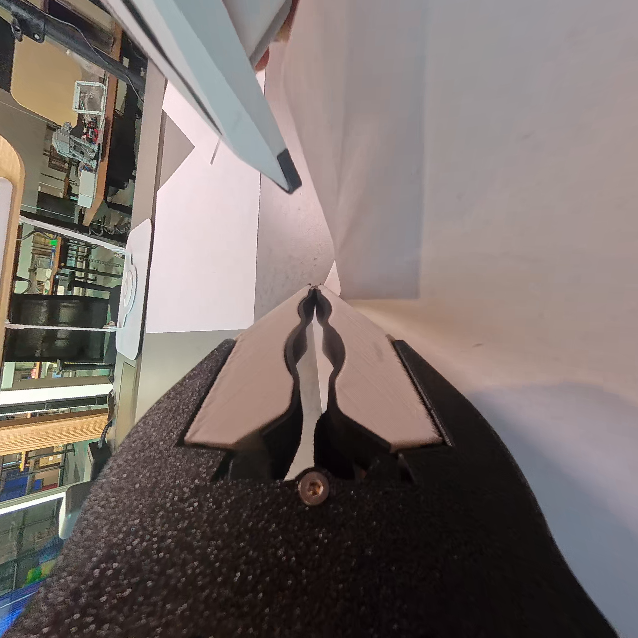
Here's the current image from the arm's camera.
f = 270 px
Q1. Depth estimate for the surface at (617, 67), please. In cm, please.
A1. 7.8 cm

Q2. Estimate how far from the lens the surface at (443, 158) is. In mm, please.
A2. 111 mm

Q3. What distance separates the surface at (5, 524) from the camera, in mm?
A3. 3030 mm

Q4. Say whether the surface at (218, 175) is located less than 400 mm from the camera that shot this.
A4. Yes

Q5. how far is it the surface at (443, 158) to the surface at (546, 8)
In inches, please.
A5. 2.0 in

